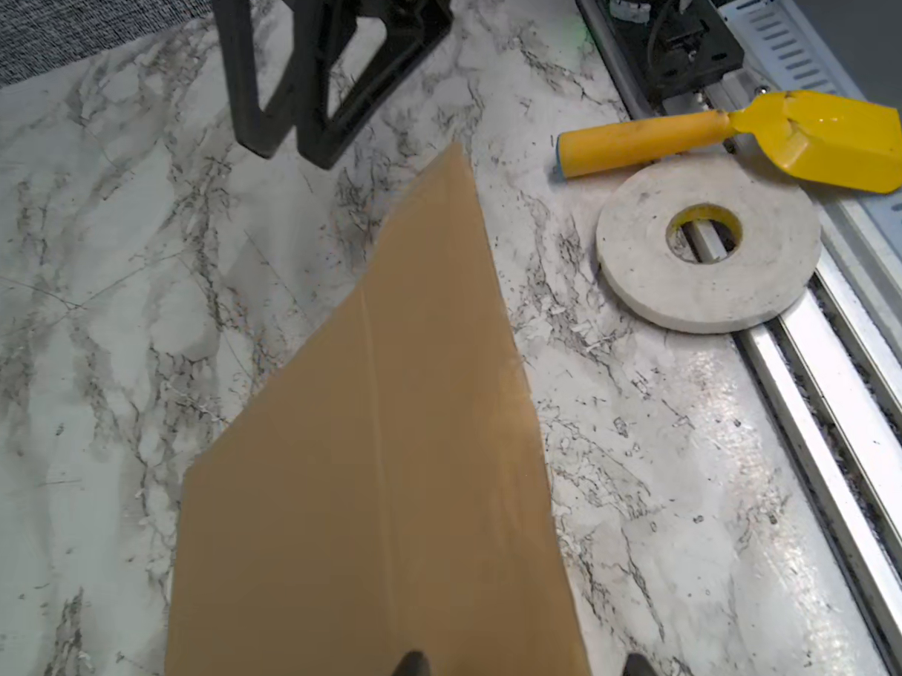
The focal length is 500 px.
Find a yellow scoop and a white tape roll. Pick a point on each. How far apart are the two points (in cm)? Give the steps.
Yellow scoop: at (826, 137), depth ≈ 27.9 cm
White tape roll: at (727, 295), depth ≈ 26.4 cm
Offset across the image ≈ 10.5 cm
Depth offset = 27.9 − 26.4 = 1.5 cm
Straight-line distance = √(offset across the image² + depth offset²) = √(10.5² + 1.5²) = 10.6 cm
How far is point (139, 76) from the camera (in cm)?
50.2
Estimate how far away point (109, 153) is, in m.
0.455
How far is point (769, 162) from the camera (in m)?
0.299
